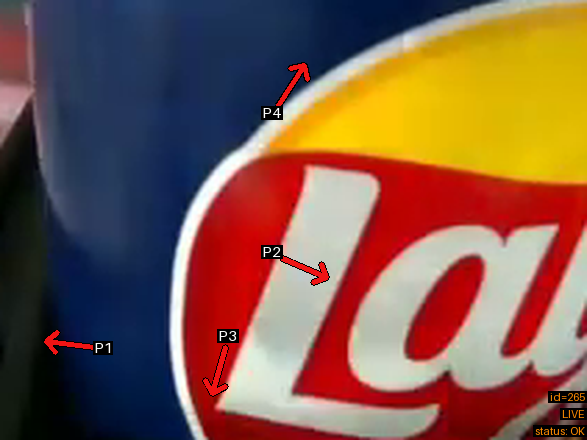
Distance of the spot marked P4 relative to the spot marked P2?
14 millimetres
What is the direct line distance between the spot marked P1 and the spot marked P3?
19 millimetres
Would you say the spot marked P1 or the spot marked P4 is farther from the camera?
the spot marked P1
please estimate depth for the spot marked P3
63 millimetres
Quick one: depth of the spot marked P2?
56 millimetres
